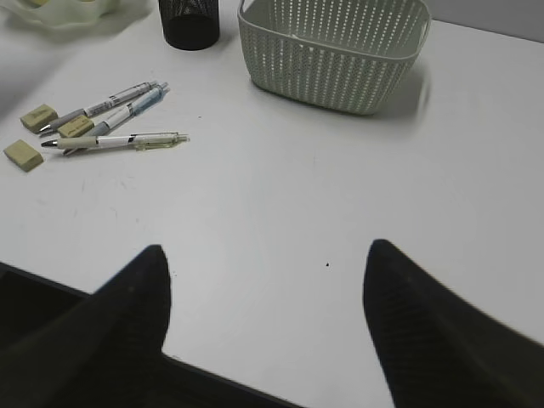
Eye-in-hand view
Quick check: is the pens located at column 110, row 123 to the right of the end effector?
A. No B. Yes
A
In the photo, is the pens located at column 110, row 123 further right or further left than the basket located at column 331, row 59?
A. left B. right
A
On screen, is the pens located at column 110, row 123 positioned down or up compared with the basket located at column 331, row 59?
A. up B. down
B
